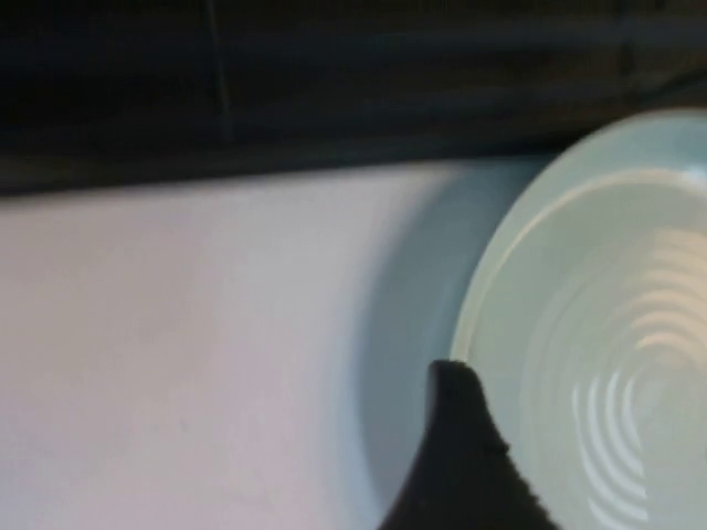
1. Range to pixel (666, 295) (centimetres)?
About 25.6 cm.
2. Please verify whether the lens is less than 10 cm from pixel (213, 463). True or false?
False
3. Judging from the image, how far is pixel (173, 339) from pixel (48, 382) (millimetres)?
About 37 mm apart.
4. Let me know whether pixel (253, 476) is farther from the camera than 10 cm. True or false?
True
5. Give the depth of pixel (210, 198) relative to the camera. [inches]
Around 8.4 in.
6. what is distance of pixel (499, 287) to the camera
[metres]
The camera is 0.239 m from pixel (499, 287).
